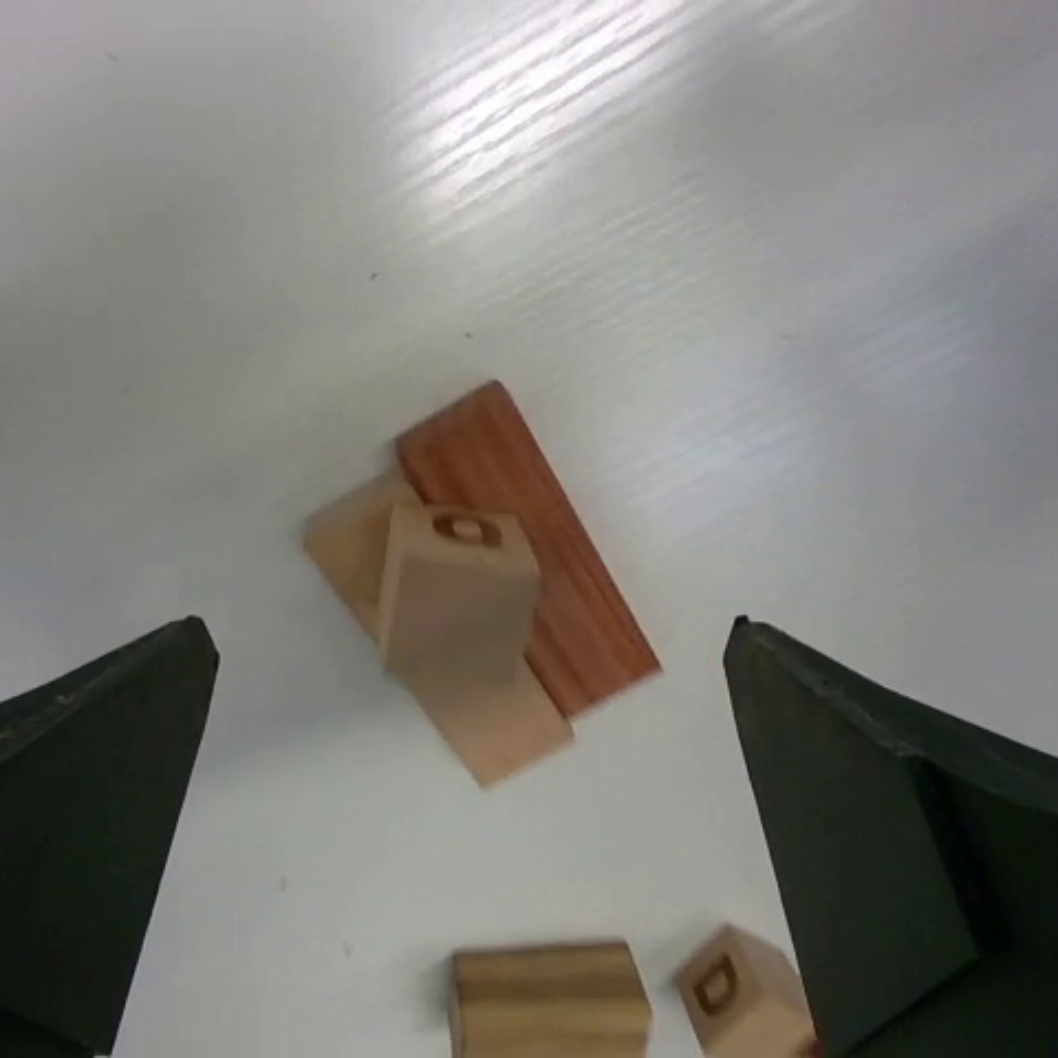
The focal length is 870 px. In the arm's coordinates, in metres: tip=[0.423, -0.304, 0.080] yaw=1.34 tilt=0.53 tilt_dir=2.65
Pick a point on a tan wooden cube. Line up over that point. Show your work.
Tan wooden cube: pixel (741, 986)
Spot straight below the gripper: (449, 572)
Error right in the image ≈ 0.092 m
Error up in the image ≈ -0.166 m
Image right, in the arm's axes = (cos(yaw), sin(yaw)) = (cos(1.34), sin(1.34)) = (0.229, 0.973)
Image up, in the arm's axes = (-sin(yaw), cos(yaw)) = (-0.973, 0.229)
Move = error right × image right + error up × image up = 0.092 × (0.229, 0.973) + (-0.166) × (-0.973, 0.229) = (0.183, 0.052) m
Target = tip + move = (0.423, -0.304) + (0.183, 0.052) = (0.606, -0.252) m
Length of the move = √(0.183² + 0.052²) = 0.190 m
Lined up to begin with (within 0.02 m)? 0.190 ≥ 0.02, so no
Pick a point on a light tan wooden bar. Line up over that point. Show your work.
Light tan wooden bar: pixel (494, 724)
Spot straight below the gripper: (449, 572)
Error right in the image ≈ 0.014 m
Error up in the image ≈ -0.058 m
Image right, in the arm's axes = (cos(yaw), sin(yaw)) = (cos(1.34), sin(1.34)) = (0.229, 0.973)
Image up, in the arm's axes = (-sin(yaw), cos(yaw)) = (-0.973, 0.229)
Move = error right × image right + error up × image up = 0.014 × (0.229, 0.973) + (-0.058) × (-0.973, 0.229) = (0.060, 0.000) m
Target = tip + move = (0.423, -0.304) + (0.060, 0.000) = (0.483, -0.304) m
Length of the move = √(0.060² + 0.000²) = 0.060 m
Lined up to begin with (within 0.02 m)? 0.060 ≥ 0.02, so no
